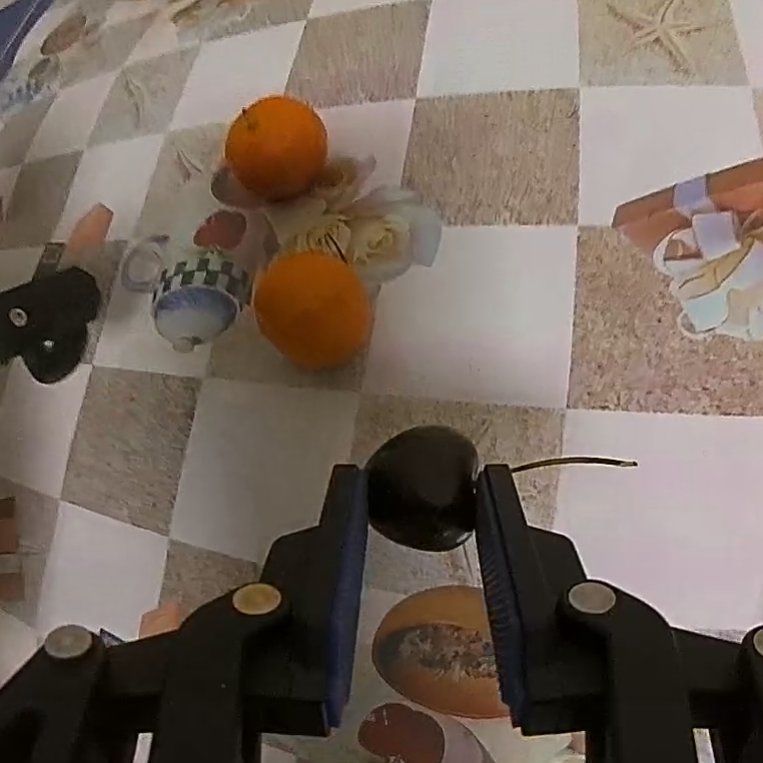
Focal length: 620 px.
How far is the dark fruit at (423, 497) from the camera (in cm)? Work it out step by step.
True size ~ 2.7 cm
Opposite edges: (423, 427), (423, 550)
Size in pixels = 550 - 427 = 123 px
Distance = focal length * true size / size in pixels = 620 * 2.7 / 123 = 13.6 cm
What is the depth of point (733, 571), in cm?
14.5
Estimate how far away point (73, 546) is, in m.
0.216
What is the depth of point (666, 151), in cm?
19.7
